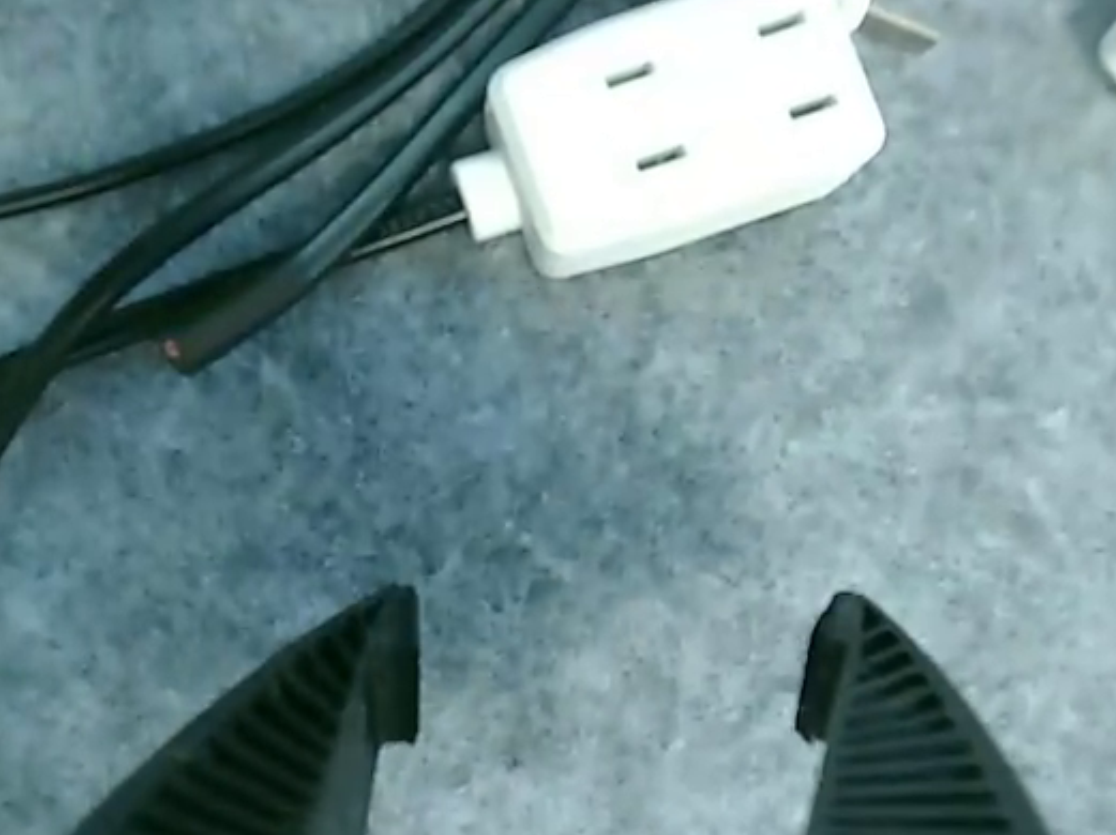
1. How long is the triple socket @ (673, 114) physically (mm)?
Approx. 57 millimeters.
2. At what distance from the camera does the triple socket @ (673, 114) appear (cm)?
Approx. 13.1 centimeters.
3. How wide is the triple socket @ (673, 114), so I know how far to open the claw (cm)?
Approx. 3.3 centimeters.
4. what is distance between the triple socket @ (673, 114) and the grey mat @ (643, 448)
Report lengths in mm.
Approx. 48 millimeters.
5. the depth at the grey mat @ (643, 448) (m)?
Approx. 0.146 meters.
